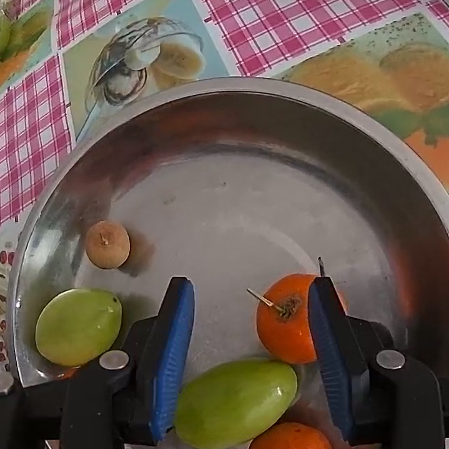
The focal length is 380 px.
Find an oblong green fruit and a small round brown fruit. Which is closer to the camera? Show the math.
Oblong green fruit: at (235, 403), depth ≈ 13.5 cm
Small round brown fruit: at (107, 243), depth ≈ 18.6 cm
Compare the depths: 13.5 < 18.6
Closer to the camera: oblong green fruit
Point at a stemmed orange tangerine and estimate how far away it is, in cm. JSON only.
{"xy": [287, 326], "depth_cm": 13.8}
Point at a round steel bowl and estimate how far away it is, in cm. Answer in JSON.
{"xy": [437, 186], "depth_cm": 13.6}
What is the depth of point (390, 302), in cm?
15.7
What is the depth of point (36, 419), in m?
0.063
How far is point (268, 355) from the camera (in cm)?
16.7
